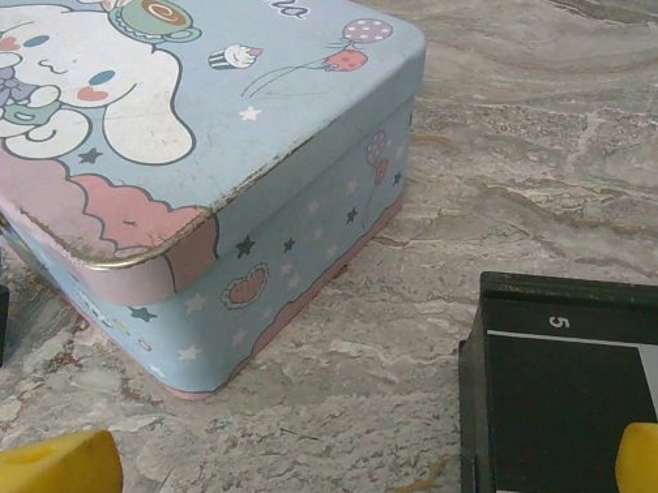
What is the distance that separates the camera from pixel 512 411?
11.9cm

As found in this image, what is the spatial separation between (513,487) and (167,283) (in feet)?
0.30

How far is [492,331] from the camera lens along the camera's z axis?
0.13 metres

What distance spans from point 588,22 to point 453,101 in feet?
0.45

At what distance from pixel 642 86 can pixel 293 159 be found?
0.24 metres

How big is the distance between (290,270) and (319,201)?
0.03 metres

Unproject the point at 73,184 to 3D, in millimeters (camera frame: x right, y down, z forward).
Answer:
(-61, -15, 126)

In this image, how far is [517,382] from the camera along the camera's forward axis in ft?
0.41

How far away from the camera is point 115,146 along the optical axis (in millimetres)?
135

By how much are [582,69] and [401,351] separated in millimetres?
219

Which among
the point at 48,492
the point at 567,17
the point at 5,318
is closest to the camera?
the point at 48,492

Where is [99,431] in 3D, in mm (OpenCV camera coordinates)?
(-40, 33, 91)

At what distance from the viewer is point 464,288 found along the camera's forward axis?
0.19 meters

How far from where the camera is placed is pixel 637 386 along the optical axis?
0.12m

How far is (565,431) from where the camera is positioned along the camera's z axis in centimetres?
11.5

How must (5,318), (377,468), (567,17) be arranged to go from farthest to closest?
(567,17)
(5,318)
(377,468)

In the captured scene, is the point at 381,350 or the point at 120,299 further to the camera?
the point at 381,350

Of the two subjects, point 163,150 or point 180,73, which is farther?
point 180,73

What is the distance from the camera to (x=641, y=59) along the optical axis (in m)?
0.30

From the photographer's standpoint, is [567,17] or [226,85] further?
[567,17]

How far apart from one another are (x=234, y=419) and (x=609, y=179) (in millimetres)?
194

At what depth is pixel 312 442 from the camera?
6.16 inches

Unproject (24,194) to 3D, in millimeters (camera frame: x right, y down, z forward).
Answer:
(-71, -12, 125)
